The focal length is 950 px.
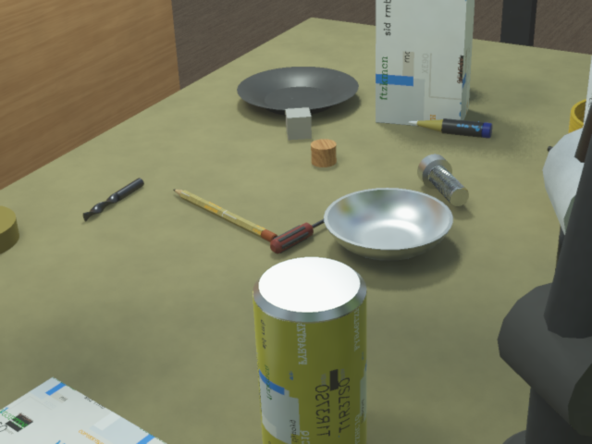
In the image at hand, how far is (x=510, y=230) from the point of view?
0.840 metres

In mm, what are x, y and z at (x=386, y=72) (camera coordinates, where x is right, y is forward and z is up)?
(98, 1032, 162)

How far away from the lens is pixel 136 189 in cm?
93.1

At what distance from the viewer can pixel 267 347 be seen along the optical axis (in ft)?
1.785

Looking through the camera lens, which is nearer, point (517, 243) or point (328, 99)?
point (517, 243)

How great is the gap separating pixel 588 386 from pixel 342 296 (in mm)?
142

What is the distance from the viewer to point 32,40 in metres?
1.310

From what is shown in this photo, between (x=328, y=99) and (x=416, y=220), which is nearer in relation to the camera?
(x=416, y=220)

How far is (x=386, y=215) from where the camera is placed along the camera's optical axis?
2.806ft

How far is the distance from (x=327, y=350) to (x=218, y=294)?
0.247 meters

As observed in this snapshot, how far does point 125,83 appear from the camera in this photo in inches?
59.14

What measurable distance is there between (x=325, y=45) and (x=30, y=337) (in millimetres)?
711

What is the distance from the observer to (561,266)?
0.473 meters

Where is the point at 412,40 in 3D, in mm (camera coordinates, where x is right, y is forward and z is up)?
(123, 1006, 192)

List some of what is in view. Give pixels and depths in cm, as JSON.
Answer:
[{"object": "cube", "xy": [298, 123], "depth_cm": 102.2}, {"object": "pencil", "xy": [227, 215], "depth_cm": 86.8}]

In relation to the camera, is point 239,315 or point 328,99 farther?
point 328,99

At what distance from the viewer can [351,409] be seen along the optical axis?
0.563 m

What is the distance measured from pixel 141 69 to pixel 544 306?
1.139 meters
